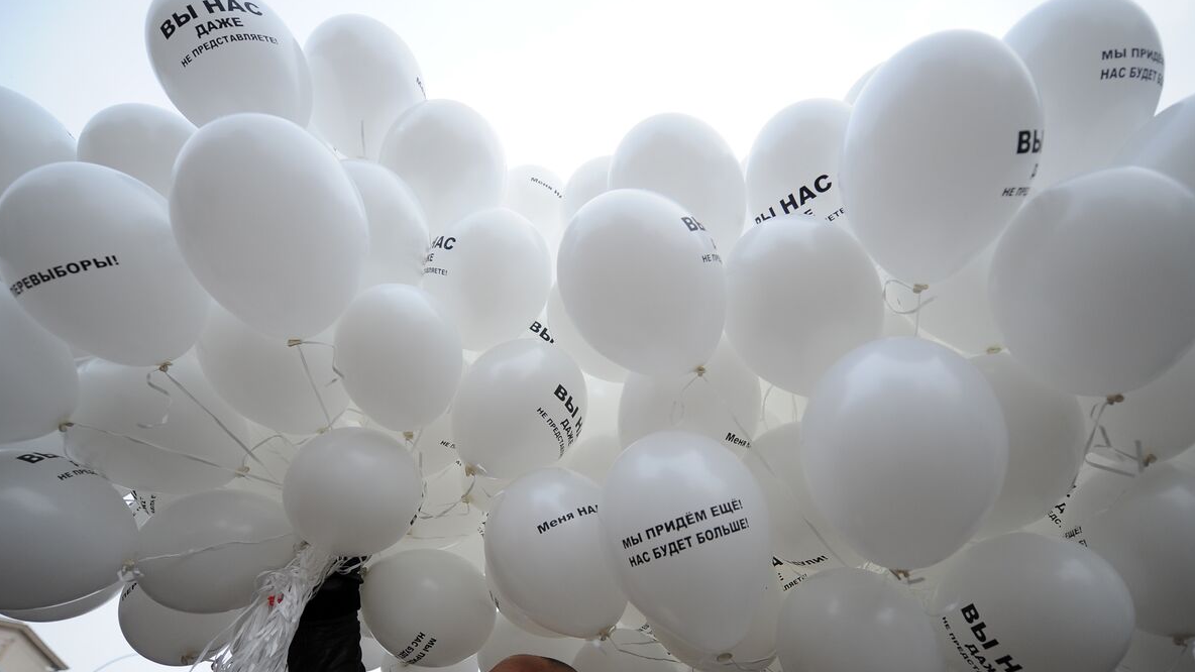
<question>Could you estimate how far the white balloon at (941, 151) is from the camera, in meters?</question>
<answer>~0.954 m</answer>
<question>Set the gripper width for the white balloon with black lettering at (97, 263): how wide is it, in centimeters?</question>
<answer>~22.3 cm</answer>
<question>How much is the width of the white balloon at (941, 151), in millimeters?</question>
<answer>~239 mm</answer>
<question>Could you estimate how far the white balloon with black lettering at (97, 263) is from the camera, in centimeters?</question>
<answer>~97.8 cm</answer>
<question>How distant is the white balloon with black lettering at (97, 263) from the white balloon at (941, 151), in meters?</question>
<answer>~1.070 m</answer>
